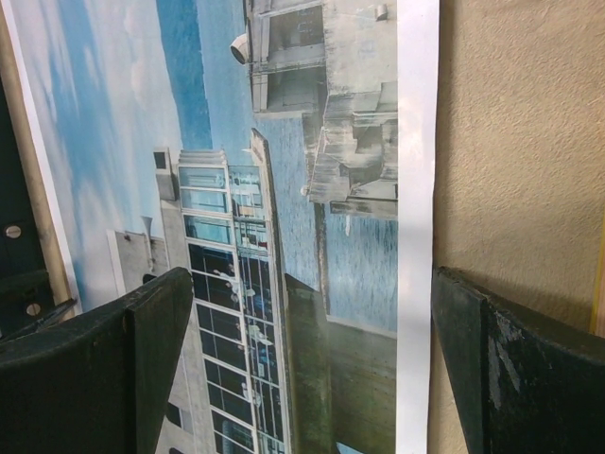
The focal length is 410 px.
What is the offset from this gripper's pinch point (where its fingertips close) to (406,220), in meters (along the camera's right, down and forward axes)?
(0.035, -0.020, 0.000)

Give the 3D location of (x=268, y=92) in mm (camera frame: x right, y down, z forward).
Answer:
(-14, -55, 169)

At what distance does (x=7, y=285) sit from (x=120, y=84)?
6.96 inches

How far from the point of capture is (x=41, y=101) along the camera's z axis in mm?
286

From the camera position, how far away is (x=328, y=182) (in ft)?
0.54

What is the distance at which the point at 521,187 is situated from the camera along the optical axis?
0.12m

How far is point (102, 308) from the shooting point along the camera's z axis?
105mm

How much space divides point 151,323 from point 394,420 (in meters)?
0.12

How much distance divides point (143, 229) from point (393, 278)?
16.0 cm

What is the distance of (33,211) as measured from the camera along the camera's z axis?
13.66 inches

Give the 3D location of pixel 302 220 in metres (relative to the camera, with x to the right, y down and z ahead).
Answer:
(0.000, -0.003, 0.175)

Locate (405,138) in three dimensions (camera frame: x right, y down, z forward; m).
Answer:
(0.036, -0.031, 0.142)

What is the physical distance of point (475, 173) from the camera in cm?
13.2

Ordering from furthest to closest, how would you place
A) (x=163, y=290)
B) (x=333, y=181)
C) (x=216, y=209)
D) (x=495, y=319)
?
(x=216, y=209) → (x=333, y=181) → (x=163, y=290) → (x=495, y=319)

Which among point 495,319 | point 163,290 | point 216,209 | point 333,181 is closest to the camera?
point 495,319

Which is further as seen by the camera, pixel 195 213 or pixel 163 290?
pixel 195 213

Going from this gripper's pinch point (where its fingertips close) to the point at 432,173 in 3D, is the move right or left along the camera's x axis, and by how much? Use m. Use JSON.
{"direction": "right", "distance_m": 0.041}

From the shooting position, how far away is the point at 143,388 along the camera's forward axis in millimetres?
108

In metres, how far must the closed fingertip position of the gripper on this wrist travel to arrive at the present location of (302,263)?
0.03

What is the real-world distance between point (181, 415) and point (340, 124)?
0.23m

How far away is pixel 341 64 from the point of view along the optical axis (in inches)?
5.84

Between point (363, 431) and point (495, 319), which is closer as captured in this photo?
point (495, 319)

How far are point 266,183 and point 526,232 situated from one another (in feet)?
0.34

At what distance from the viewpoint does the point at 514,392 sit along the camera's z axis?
0.09 meters

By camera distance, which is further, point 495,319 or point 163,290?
point 163,290

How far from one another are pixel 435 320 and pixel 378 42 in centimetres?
9.9

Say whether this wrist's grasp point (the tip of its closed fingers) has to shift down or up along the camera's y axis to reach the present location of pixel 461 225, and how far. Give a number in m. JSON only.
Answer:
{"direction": "up", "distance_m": 0.018}
